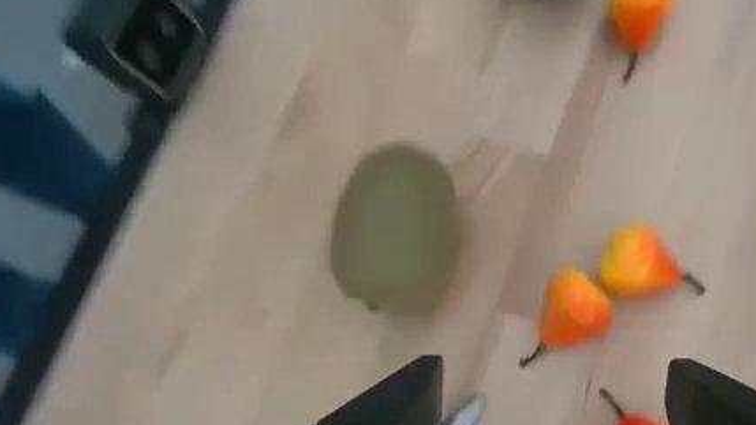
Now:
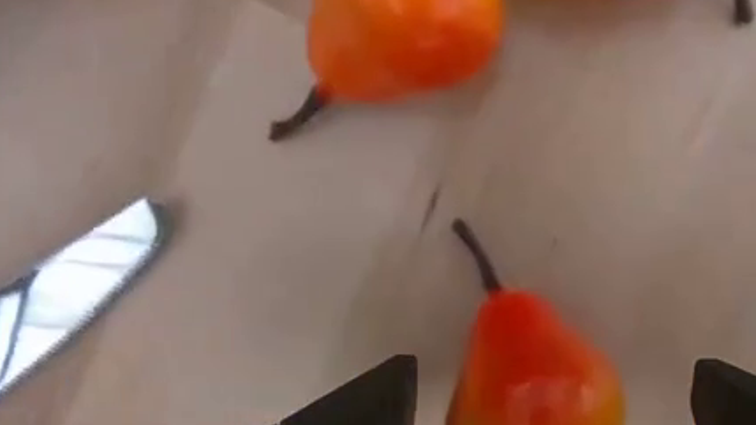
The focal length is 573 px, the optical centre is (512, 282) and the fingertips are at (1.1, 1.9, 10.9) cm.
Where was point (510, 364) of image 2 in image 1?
out of view
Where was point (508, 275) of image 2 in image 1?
[625, 409]
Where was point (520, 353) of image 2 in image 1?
out of view
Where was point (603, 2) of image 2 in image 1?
[645, 297]
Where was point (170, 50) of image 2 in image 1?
[480, 337]
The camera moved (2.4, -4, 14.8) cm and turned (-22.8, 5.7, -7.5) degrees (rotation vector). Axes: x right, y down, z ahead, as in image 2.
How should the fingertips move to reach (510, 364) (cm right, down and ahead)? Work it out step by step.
Match in image 1: out of view, so can't triangulate
Depth by eye ≈ 9.5 cm
Right of the camera = (x − centre x) × depth ÷ focal length = (510 − 512) × 9.5 ÷ 573 = 0.0 cm
Down from the camera = (y − centre y) × depth ÷ focal length = (364 − 282) × 9.5 ÷ 573 = 1.4 cm
From the fingertips = (right, down, depth) − fingertips = (0.0, 1.4, 9.5) − (1.1, 1.9, 10.9) = (-1.1, -0.5, -1.4) cm
Between the fingers? yes
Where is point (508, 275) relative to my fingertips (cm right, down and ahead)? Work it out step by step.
Match in image 1: (625, 409)
Lens distortion: small
Without the rotation = (625, 409) rotated by (22.8, -5.7, 7.5) degrees = (563, 188)
Disparity in y = 188 − 275 = -87 px
Pixels from centre = 188 − 282 = -94 px
Depth = (focal length × move down − pixels from centre × move ahead) ÷ disparity = (573 × (-4) − (-94) × 14.8) ÷ (-87) = (-2292 − (-1391.2)) ÷ (-87) = -900.8 ÷ (-87) = 10.4 cm
Right of the camera = (x − centre x) × depth ÷ focal length = (508 − 512) × 10.4 ÷ 573 = -0.1 cm
Down from the camera = (y − centre y) × depth ÷ focal length = (275 − 282) × 10.4 ÷ 573 = -0.1 cm
From the fingertips = (right, down, depth) − fingertips = (-0.1, -0.1, 10.4) − (1.1, 1.9, 10.9) = (-1.2, -2.0, -0.5) cm
Between the fingers? no
